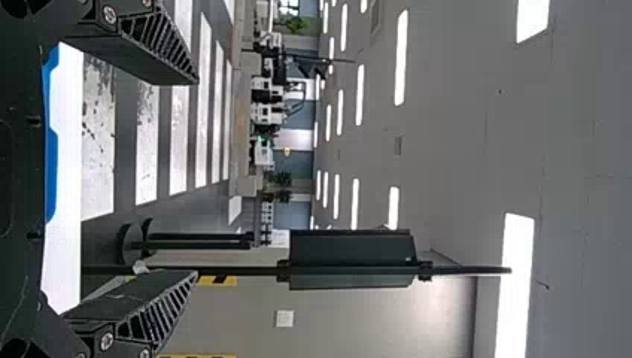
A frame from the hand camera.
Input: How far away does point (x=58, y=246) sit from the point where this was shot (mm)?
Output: Looks like 518 mm.
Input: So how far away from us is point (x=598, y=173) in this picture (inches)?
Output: Somewhere near 61.4 in.
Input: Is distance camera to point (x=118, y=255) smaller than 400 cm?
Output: Yes
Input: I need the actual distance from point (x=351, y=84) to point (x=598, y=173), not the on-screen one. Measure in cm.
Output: It's about 594.0 cm.
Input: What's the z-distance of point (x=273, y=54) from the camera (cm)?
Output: It's roughly 809.2 cm from the lens.
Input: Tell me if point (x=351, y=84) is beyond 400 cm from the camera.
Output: Yes
